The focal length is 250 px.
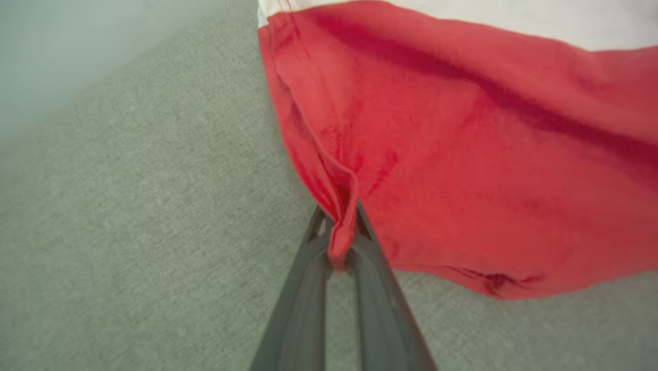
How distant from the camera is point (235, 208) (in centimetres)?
12.8

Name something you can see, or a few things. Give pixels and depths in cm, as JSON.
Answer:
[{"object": "red cloth", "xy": [465, 154], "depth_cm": 14.5}]

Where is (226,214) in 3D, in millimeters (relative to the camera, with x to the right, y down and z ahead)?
(-52, 15, 127)

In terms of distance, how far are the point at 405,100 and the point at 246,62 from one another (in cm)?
10.6

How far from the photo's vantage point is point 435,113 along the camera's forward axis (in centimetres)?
15.0

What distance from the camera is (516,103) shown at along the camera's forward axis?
15.3cm

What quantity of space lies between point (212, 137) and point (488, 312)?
0.172 meters

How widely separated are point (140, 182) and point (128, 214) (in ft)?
0.060

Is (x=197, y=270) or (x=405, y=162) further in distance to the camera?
(x=405, y=162)

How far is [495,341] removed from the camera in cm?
11.1

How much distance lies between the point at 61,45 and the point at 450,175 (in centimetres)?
39.5

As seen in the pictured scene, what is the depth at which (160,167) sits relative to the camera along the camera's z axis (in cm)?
13.7

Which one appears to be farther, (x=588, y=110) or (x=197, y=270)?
(x=588, y=110)

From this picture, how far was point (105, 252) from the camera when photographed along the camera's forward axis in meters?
0.120

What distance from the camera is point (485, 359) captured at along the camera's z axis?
0.109 meters

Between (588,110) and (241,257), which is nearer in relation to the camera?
(241,257)

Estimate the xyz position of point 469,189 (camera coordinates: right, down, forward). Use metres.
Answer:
(0.078, 0.002, 0.137)

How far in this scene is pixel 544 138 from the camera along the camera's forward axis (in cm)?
14.9
